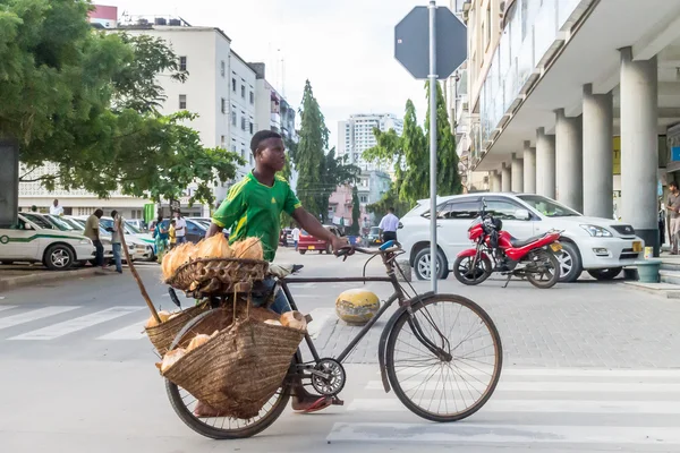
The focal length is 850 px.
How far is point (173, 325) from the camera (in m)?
4.836
